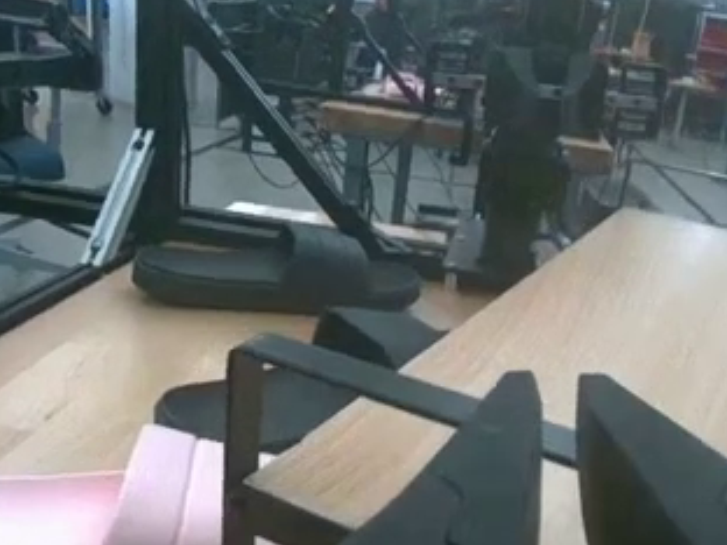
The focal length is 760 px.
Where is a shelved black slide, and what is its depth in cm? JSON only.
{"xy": [299, 278], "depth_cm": 62.1}
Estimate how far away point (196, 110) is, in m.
0.771
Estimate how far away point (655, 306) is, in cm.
32.0
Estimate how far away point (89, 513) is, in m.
0.324
